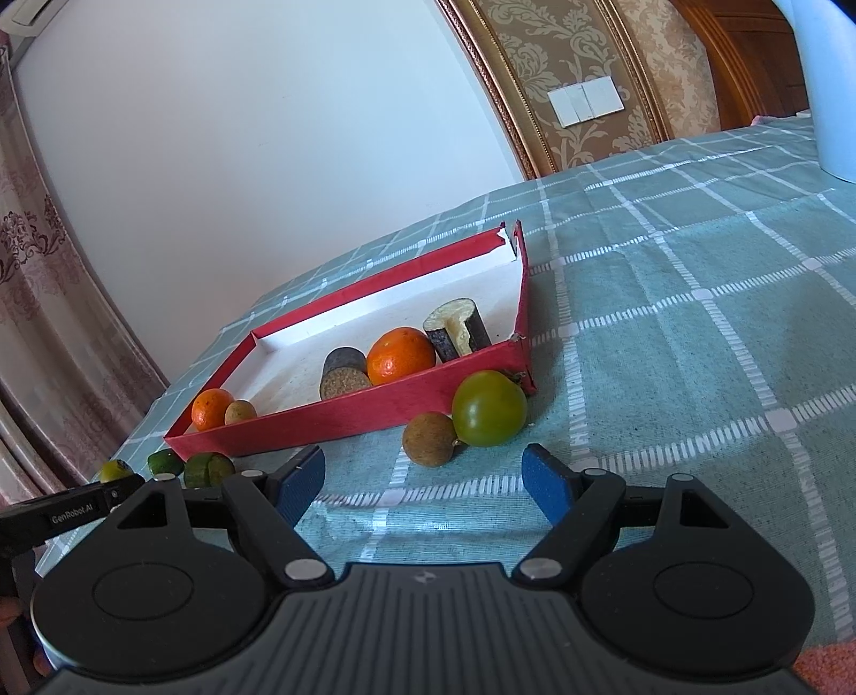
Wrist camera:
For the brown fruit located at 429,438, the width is 2.5 cm.
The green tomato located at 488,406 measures 3.3 cm across.
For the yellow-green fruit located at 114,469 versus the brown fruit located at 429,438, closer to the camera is the brown fruit.
